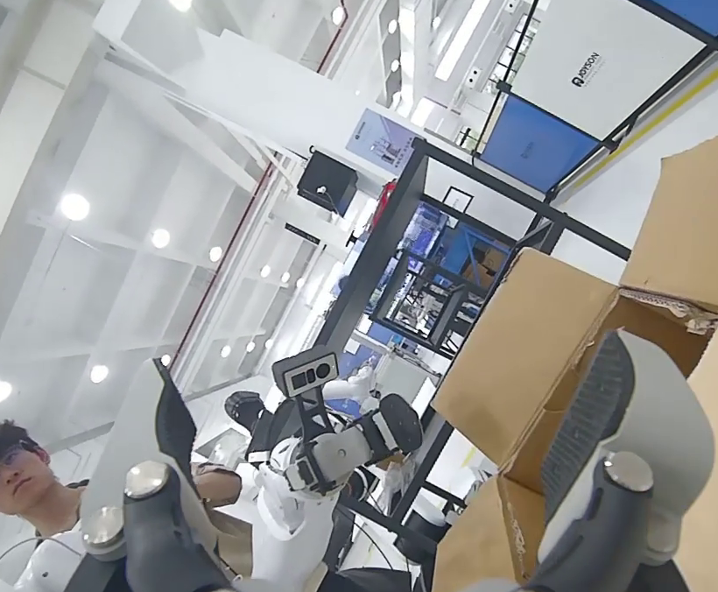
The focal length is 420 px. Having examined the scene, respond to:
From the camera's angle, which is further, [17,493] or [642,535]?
[17,493]

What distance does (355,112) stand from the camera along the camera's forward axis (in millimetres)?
3713

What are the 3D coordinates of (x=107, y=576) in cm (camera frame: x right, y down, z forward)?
(-4.5, 5.0, 7.5)

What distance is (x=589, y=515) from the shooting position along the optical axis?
0.063 metres

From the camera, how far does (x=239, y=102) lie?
12.617 feet

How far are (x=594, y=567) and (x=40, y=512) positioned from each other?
1344 millimetres

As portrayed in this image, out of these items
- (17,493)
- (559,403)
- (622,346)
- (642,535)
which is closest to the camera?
(642,535)

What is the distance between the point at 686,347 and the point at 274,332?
626.9 cm

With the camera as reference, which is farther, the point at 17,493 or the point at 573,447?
the point at 17,493

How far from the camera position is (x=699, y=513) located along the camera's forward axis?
0.566ft

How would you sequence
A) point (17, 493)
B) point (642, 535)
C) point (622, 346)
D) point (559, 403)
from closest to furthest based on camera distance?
point (642, 535) → point (622, 346) → point (559, 403) → point (17, 493)

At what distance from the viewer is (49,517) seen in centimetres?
103.1

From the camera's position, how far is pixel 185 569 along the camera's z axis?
65mm

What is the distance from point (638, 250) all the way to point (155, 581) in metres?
0.423

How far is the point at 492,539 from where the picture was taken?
36.8cm

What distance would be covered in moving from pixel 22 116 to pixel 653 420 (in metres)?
4.151

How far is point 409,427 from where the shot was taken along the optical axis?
39.5 cm

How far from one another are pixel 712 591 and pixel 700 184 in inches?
10.71

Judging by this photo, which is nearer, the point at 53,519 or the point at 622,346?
the point at 622,346

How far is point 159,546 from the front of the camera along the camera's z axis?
0.068m

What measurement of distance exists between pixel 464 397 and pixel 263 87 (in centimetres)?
396.0

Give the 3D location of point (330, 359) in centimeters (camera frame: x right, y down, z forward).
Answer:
(-3.3, 7.3, 46.9)

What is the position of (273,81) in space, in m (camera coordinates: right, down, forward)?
(-0.753, -1.837, 3.798)
